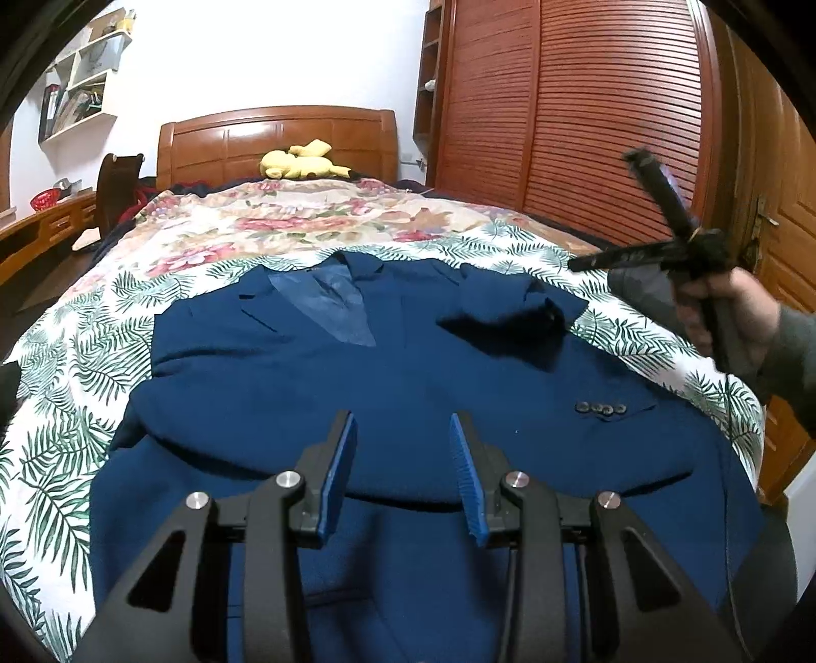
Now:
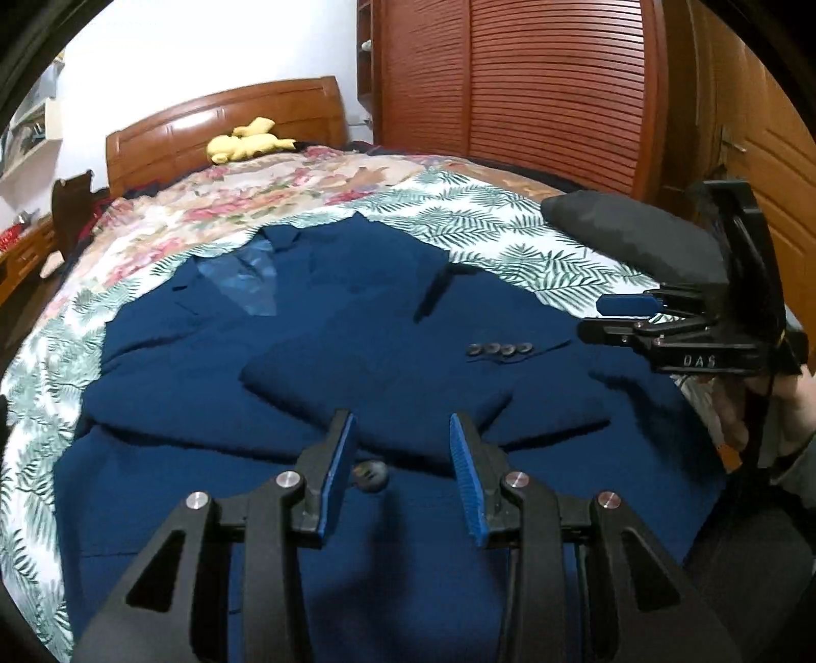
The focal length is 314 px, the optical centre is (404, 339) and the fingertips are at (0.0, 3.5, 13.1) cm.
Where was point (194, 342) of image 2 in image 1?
[270, 362]
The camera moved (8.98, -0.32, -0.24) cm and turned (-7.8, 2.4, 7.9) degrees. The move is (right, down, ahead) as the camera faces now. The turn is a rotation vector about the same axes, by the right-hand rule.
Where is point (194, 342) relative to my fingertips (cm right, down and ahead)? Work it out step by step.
Same point in image 1: (270, 362)
Lens distortion: too large to triangulate
Estimated depth ≈ 26.4 cm
Right of the camera ≈ -21.1 cm
Down from the camera ≈ 0.4 cm
Offset = (right, down, depth) − fingertips = (-21.1, 0.4, 26.4) − (0.0, 3.5, 13.1) = (-21.1, -3.1, 13.3) cm
Would the fingertips close on that exact spot? no
